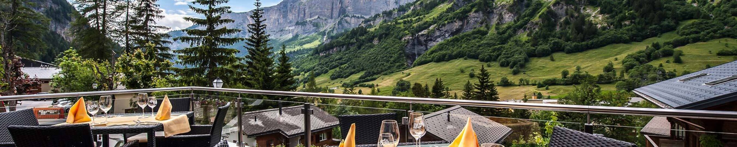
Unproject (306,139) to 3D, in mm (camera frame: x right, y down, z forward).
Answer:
(-619, 654, 3936)

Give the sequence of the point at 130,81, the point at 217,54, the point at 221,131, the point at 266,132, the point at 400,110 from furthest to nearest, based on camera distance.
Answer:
the point at 217,54 > the point at 130,81 > the point at 266,132 > the point at 221,131 > the point at 400,110

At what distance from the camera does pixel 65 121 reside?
380cm

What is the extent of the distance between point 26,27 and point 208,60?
12188 millimetres

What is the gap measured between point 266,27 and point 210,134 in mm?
38859

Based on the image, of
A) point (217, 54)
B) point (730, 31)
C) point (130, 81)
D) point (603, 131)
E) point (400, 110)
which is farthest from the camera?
point (730, 31)

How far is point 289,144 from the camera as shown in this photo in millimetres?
4543

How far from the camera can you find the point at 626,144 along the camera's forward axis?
160 cm

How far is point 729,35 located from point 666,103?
7536 centimetres

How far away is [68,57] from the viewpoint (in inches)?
1080

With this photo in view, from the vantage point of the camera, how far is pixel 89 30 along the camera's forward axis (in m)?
28.5

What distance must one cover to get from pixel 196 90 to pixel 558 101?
64851 mm

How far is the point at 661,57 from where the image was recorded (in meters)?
75.7

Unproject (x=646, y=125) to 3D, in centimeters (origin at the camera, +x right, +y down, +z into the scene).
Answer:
(182, 34, 260)

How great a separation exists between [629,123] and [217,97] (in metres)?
4.46

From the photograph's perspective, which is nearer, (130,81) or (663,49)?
(130,81)

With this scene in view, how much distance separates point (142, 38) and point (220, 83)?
53.8 ft

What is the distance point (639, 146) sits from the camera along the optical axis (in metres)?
2.14

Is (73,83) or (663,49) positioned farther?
(663,49)

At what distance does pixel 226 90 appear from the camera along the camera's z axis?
5.14 meters

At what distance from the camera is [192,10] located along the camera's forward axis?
25.4 m

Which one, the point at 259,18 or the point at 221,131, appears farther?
the point at 259,18

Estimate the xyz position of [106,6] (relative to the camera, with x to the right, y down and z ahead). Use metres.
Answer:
(-18.48, -4.72, 27.94)
